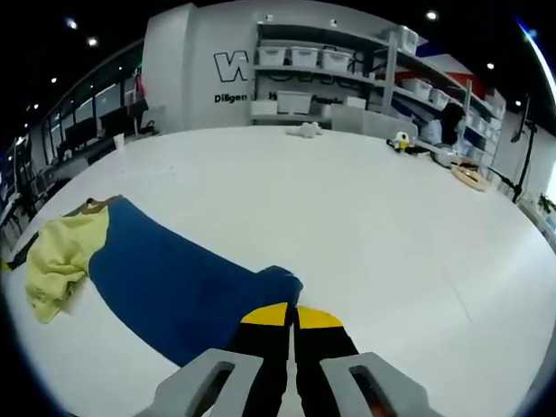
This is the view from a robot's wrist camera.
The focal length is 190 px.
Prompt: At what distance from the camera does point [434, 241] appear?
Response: 22.4 centimeters from the camera.

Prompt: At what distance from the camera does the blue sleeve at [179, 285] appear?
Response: 16.3 centimeters from the camera.

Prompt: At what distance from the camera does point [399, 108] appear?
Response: 221.7 centimeters from the camera.

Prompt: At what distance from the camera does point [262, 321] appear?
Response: 8.8 centimeters from the camera.

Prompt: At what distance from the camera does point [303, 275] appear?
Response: 18.5 centimeters from the camera.

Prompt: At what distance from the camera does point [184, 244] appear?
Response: 20.6 centimeters from the camera.

